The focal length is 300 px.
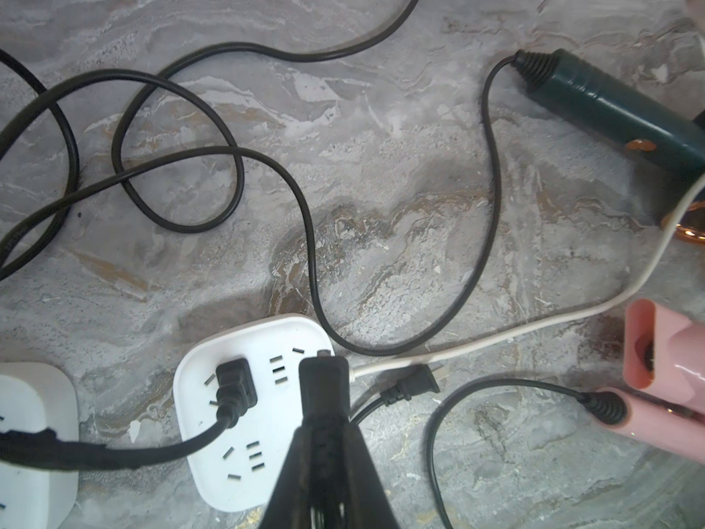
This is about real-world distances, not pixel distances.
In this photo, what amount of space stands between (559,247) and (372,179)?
180 mm

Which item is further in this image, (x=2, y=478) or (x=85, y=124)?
(x=85, y=124)

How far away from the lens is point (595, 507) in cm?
27.3

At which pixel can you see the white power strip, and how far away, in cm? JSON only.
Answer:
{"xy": [260, 334], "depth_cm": 17.2}

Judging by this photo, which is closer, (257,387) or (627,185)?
(257,387)

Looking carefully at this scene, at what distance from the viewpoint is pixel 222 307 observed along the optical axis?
0.638 ft

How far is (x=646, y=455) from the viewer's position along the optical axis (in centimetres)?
29.3

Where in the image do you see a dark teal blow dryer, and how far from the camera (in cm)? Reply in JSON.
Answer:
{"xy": [617, 109], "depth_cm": 26.1}

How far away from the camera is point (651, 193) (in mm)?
315

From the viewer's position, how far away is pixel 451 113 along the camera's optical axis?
256mm

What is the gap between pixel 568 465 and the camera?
10.55 inches

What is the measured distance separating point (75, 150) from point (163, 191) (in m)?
0.05

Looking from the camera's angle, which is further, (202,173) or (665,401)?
(665,401)

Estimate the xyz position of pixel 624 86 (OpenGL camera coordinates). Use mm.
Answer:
(218, 135, -264)

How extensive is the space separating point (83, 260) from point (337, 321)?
0.17 metres

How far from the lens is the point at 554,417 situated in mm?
267

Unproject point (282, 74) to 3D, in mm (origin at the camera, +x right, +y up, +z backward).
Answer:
(-53, 131, -218)

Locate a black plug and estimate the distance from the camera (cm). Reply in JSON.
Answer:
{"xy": [235, 389], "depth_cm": 15.3}

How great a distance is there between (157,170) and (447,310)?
232 millimetres

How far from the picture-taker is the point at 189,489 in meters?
0.18
